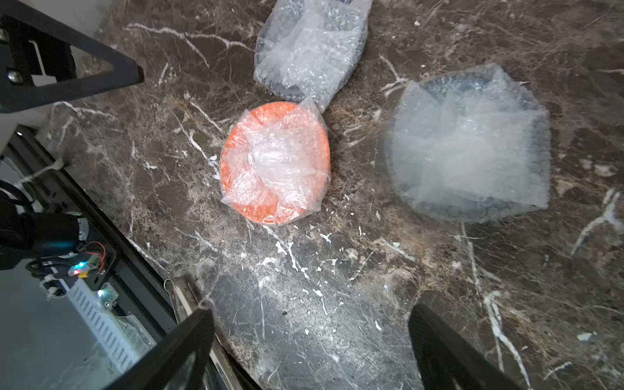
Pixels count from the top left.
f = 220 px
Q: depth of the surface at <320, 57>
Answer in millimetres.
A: 273 mm
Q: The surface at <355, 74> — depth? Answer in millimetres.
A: 290 mm
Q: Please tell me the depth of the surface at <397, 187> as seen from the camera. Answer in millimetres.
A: 236 mm
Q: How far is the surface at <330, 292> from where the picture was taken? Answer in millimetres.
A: 260 mm
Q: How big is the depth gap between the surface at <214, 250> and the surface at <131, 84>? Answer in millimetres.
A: 130 mm
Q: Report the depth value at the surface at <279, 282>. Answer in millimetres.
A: 277 mm
